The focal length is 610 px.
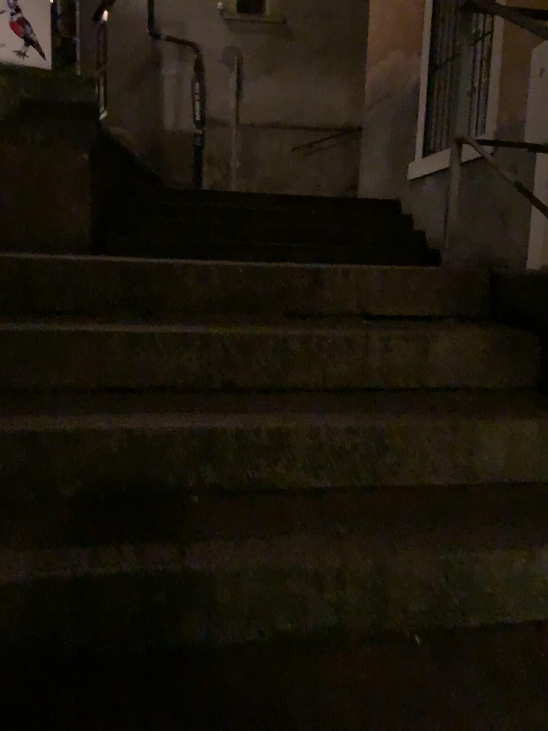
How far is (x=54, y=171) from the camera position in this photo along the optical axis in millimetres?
3146

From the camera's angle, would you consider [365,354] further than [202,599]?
Yes

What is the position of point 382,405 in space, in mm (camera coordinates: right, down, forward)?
(287, 126, 1586)

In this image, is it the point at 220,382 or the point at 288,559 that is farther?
the point at 220,382

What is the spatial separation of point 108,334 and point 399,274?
1.05m

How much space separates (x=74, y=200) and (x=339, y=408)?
2.29 m

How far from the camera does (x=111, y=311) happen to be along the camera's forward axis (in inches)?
71.3

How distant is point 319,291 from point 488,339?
556 mm

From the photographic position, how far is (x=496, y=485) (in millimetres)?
1479

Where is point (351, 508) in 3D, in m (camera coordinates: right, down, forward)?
(0.17, 0.34, 1.35)

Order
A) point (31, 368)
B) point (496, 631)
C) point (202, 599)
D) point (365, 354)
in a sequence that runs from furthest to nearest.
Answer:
point (365, 354)
point (31, 368)
point (496, 631)
point (202, 599)

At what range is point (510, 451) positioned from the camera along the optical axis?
1.52m

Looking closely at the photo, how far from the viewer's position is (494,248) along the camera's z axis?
395 cm

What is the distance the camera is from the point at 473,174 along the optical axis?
421 cm

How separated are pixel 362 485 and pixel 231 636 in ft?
1.58

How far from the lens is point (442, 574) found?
1172 millimetres

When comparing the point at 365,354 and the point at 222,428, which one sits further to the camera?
the point at 365,354

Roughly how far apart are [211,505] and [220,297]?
0.79m

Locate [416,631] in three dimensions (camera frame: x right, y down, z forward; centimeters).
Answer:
(28, 54, 119)

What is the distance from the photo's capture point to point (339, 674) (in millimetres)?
1048

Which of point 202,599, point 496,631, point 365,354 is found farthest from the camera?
point 365,354

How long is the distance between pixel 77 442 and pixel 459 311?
4.38 ft

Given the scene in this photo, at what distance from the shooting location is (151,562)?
1083mm
